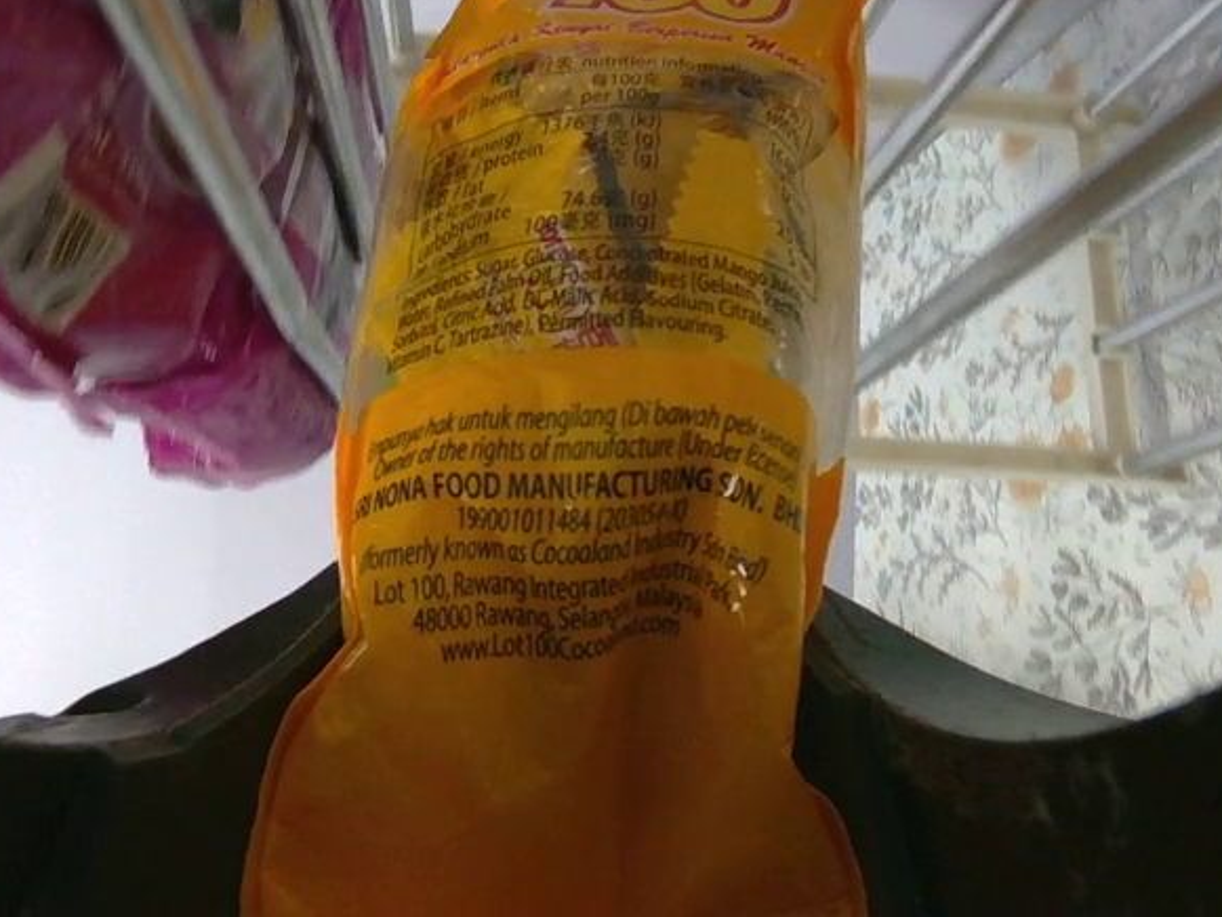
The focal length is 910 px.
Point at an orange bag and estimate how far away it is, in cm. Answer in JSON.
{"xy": [533, 749], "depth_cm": 7.8}
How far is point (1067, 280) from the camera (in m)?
0.48
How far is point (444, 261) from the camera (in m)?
0.09
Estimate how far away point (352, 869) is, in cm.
7.6
